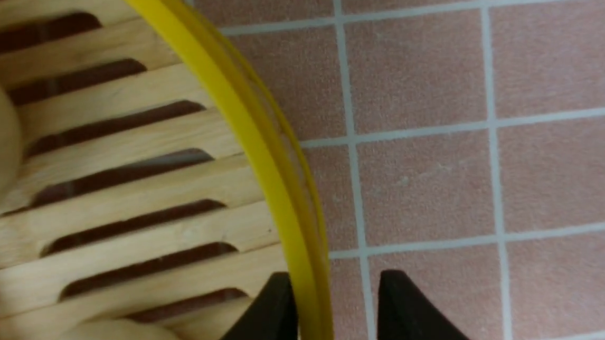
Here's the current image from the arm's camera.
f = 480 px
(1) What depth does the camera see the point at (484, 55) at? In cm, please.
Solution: 16.0 cm.
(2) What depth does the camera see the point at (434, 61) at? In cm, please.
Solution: 16.1 cm.
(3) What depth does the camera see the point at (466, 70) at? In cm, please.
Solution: 16.1 cm.
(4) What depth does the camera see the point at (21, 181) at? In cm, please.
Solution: 14.0 cm.
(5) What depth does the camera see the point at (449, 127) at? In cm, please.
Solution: 16.3 cm.
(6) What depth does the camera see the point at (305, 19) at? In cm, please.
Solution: 16.0 cm.
